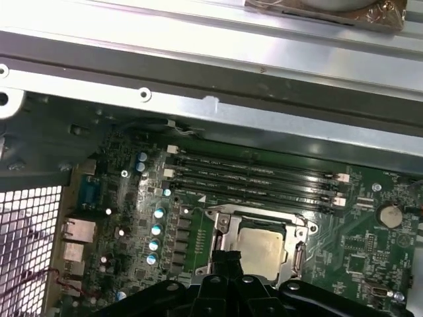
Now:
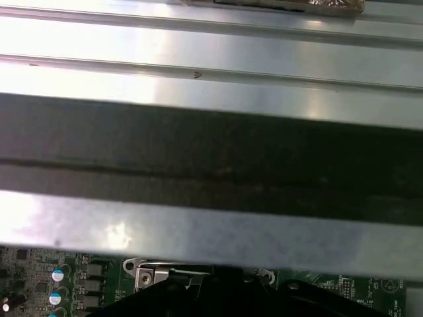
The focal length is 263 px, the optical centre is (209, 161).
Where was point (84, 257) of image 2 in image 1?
[176, 202]
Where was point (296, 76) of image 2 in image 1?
[342, 77]
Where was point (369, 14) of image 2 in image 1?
[405, 32]
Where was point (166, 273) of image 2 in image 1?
[239, 219]
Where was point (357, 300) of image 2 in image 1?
[377, 252]
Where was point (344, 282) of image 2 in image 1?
[369, 237]
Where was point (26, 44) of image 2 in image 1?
[130, 35]
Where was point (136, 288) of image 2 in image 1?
[215, 229]
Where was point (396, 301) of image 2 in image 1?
[406, 254]
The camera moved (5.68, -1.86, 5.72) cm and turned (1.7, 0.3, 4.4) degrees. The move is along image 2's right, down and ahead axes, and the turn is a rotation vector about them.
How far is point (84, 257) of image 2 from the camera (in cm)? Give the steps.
Match in image 1: (176, 202)
Lens distortion: small
With the camera's turn undone = (176, 202) rotated by (-1.7, -0.3, -4.4) degrees = (178, 213)
Shift in x = 178 − 84 = 94 px
Pixels from centre = 178 − 209 = -31 px
Depth = (focal length × move right − pixels from centre × move ahead) / shift = (263 × 5.68 − (-31) × 5.72) / 94 = (1493.84 − (-177.32)) / 94 = 1671.16 / 94 = 17.8 cm
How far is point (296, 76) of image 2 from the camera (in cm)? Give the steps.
Match in image 1: (342, 77)
Lens distortion: small
With the camera's turn undone = (342, 77) rotated by (-1.7, -0.3, -4.4) degrees = (333, 76)
Shift in x = 333 − 296 = 37 px
Pixels from centre = 333 − 209 = 124 px
Depth = (focal length × move right − pixels from centre × move ahead) / shift = (263 × 5.68 − 124 × 5.72) / 37 = (1493.84 − 709.28) / 37 = 784.56 / 37 = 21.2 cm
